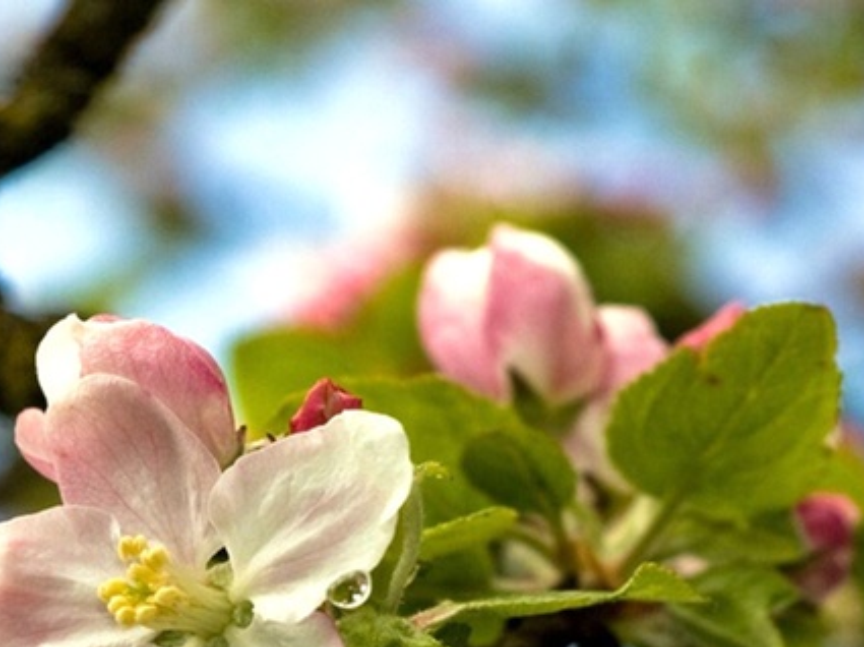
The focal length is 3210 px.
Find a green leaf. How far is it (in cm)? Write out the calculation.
Location: (566, 599)
Edge pixels: (413, 619), (692, 586)
Size in the image = √((692 − 413)² + (619 − 586)²) = 281 px
Physical size ≈ 2.2 cm
Distance from the camera = focal length × physical size / size in the image = 3210 × 2.2 / 281 = 25.1 cm
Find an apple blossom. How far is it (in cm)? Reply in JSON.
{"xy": [177, 599], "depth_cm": 25.1}
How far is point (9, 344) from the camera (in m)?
0.33
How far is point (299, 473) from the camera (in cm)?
24.5
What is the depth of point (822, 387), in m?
0.28
